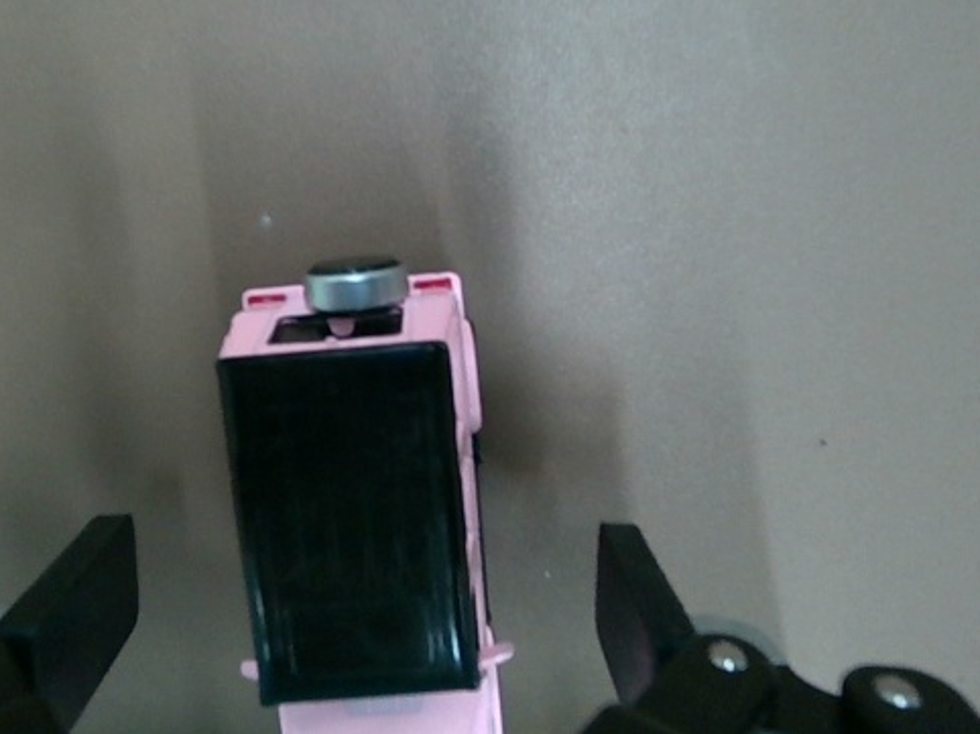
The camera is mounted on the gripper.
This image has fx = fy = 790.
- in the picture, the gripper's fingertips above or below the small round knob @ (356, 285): Below
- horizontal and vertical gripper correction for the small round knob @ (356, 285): Left by 0 cm and up by 6 cm
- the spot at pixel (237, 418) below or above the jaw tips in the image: Above
